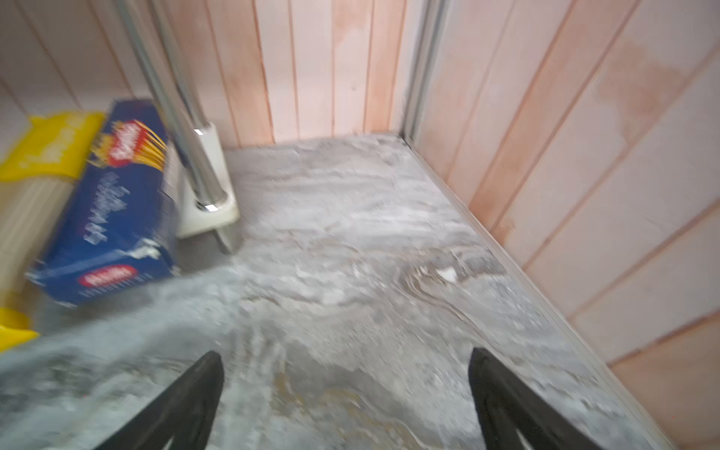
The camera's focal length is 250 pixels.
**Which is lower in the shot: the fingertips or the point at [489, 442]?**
the point at [489, 442]

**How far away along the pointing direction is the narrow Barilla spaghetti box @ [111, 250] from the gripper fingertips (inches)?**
3.0 inches

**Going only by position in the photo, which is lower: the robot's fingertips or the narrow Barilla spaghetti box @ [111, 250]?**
the robot's fingertips

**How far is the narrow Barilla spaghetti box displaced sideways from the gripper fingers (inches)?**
left by 5.7 inches

